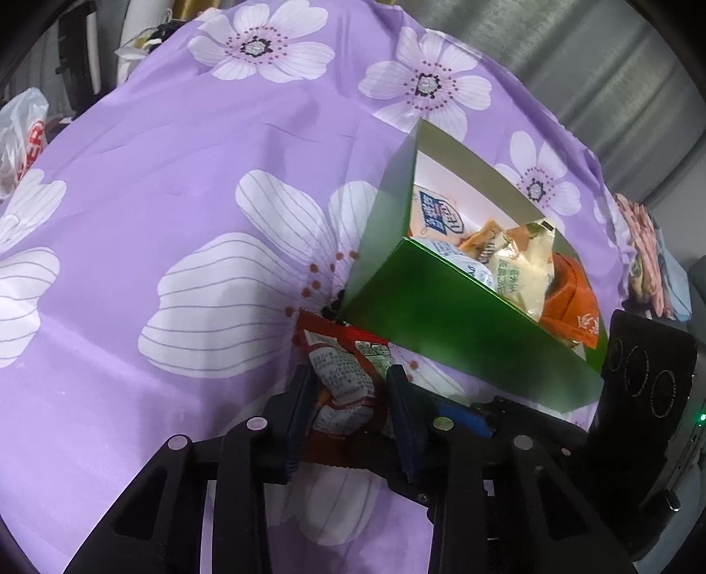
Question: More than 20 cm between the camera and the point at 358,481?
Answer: no

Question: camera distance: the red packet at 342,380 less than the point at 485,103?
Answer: yes

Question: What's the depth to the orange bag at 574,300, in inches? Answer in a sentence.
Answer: In camera coordinates, the orange bag at 574,300 has a depth of 5.8 in.

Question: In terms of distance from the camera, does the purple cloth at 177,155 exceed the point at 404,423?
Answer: yes

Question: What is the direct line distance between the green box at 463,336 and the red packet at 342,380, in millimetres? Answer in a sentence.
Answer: distance from the green box at 463,336 to the red packet at 342,380 is roughly 72 mm

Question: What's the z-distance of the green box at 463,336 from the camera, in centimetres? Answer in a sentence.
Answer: From where the picture was taken, the green box at 463,336 is about 13.9 cm away.

